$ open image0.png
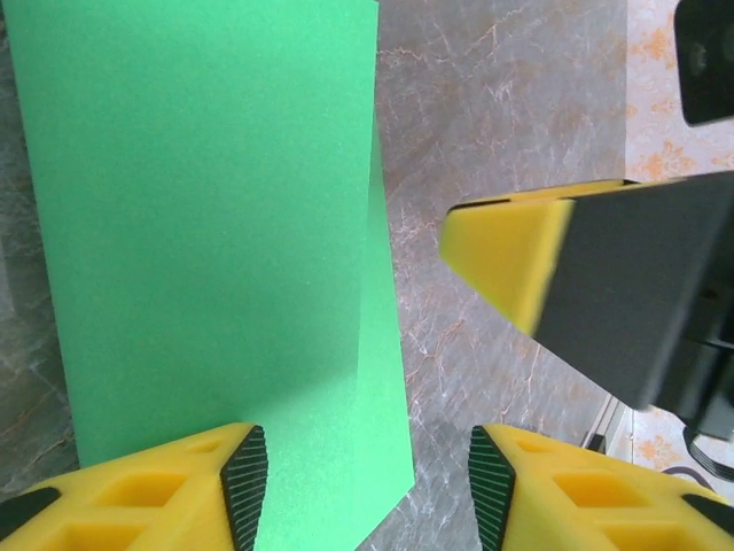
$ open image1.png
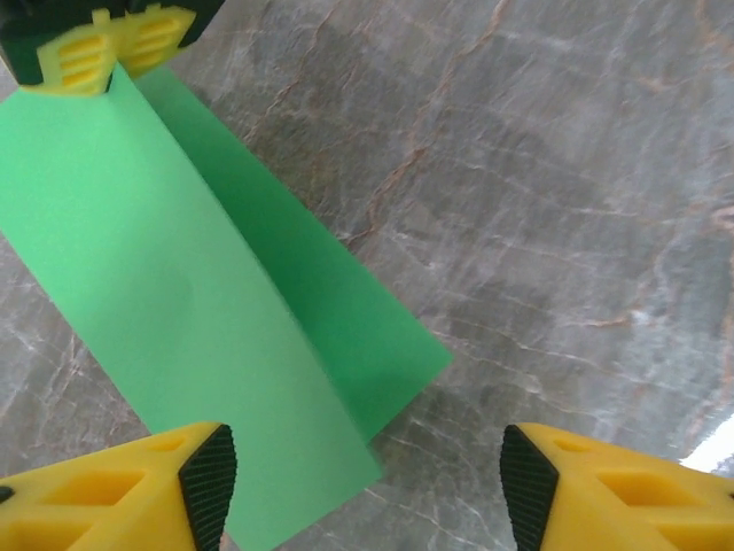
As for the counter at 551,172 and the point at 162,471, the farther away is the counter at 551,172.
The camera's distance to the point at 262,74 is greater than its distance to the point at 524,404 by 3.6 centimeters.
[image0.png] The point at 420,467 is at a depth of 20.7 centimeters.
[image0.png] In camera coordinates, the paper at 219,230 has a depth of 8.9 centimeters.
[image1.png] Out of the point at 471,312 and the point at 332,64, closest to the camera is the point at 471,312.
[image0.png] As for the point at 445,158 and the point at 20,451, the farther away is the point at 445,158.
